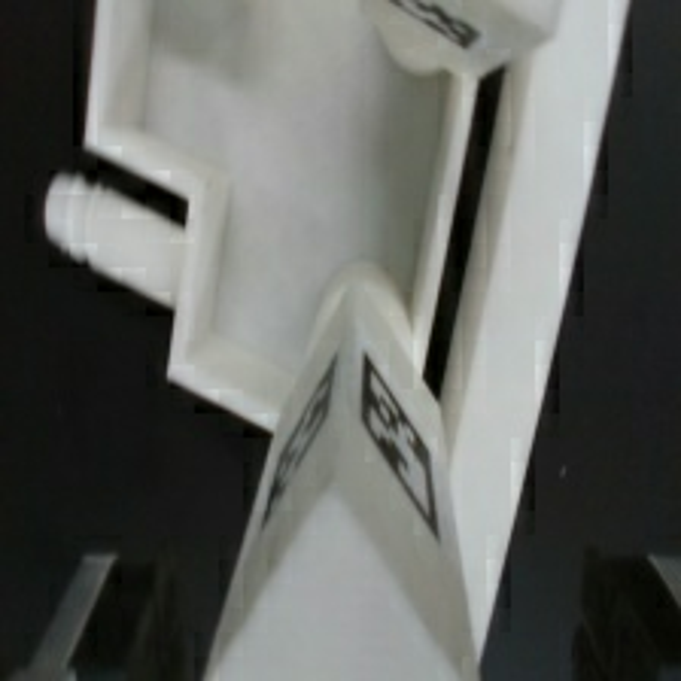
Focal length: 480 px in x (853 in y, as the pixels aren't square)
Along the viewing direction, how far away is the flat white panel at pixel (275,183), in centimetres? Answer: 15.8 cm.
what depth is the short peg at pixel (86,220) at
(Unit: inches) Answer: 5.7 in.
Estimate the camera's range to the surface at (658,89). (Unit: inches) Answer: 5.9 in.
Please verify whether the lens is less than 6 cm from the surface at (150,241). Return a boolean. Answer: False
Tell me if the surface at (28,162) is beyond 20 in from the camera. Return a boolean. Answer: False
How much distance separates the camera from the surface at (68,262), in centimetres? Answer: 16.7 cm.
